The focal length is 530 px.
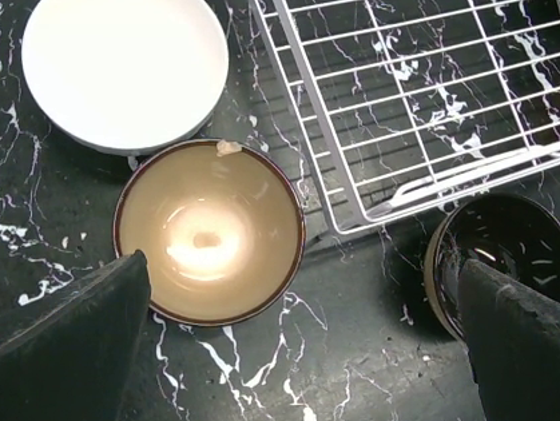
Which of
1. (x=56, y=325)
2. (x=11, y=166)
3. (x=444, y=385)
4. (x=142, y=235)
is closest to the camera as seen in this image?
(x=56, y=325)

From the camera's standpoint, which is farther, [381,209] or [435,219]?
[435,219]

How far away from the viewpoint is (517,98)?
1.432 ft

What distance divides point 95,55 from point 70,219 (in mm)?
111

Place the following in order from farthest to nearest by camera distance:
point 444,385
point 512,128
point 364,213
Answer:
1. point 512,128
2. point 444,385
3. point 364,213

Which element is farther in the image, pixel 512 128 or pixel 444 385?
pixel 512 128

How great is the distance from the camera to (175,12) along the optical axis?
12.73 inches

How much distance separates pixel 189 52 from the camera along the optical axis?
1.055ft

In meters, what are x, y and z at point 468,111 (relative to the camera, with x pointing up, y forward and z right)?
(0.082, 0.427, 0.157)

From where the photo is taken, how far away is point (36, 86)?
0.982 feet

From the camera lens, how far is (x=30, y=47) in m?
0.30

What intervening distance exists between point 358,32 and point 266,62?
0.267ft

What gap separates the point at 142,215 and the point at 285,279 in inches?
3.75

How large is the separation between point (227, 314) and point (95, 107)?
14.2cm

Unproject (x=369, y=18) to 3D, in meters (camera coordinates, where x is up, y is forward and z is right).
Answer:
(0.158, 0.424, 0.074)

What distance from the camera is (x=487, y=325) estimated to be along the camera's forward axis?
0.12 meters

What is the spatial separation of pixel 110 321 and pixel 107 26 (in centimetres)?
24.1

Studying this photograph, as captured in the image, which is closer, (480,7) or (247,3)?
(247,3)

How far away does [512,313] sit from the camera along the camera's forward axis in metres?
0.11

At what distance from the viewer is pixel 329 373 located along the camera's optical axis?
0.37m

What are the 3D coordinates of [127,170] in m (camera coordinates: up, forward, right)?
(0.028, 0.366, -0.105)

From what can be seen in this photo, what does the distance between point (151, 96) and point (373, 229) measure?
186 mm

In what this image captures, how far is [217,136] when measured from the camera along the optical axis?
15.04 inches
